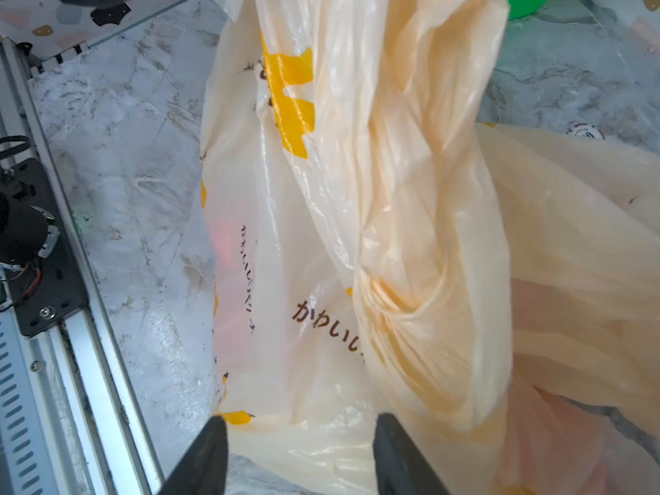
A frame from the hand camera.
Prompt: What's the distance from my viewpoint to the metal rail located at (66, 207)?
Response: approximately 380 millimeters

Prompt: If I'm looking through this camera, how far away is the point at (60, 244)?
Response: approximately 357 millimeters

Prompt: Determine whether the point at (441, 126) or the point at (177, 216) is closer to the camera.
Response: the point at (441, 126)

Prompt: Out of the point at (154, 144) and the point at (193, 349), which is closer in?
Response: the point at (193, 349)

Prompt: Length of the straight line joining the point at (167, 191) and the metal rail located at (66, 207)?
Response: approximately 127 millimeters

